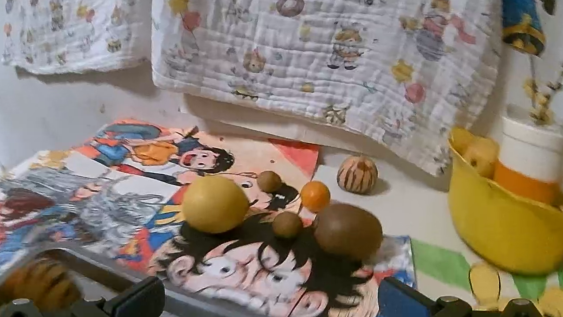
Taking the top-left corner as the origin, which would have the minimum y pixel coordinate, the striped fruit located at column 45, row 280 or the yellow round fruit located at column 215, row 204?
the yellow round fruit
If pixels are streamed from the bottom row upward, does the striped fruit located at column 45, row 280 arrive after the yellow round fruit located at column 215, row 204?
no
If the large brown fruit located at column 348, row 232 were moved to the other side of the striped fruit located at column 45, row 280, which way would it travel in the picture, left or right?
left
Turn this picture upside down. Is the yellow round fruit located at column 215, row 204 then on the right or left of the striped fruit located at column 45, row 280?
left
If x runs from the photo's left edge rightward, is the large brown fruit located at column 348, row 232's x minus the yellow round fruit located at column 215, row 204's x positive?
yes
